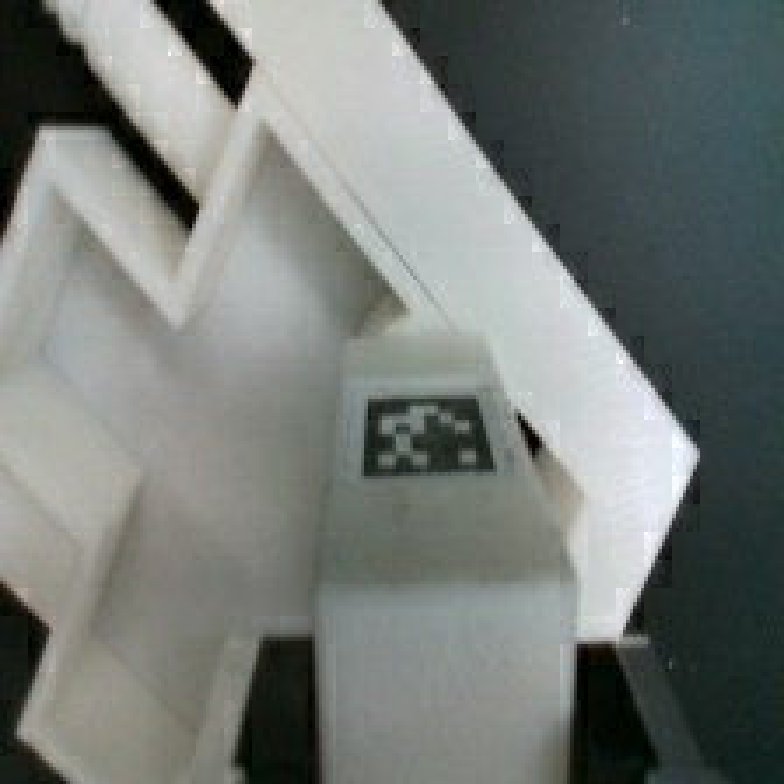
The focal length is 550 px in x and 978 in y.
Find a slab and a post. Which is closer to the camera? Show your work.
Slab: pixel (141, 334), depth ≈ 14.4 cm
Post: pixel (428, 526), depth ≈ 7.1 cm
Comparison: 7.1 < 14.4
Closer to the camera: post
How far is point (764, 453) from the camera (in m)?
0.162
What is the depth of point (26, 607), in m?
0.152
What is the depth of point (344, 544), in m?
0.069
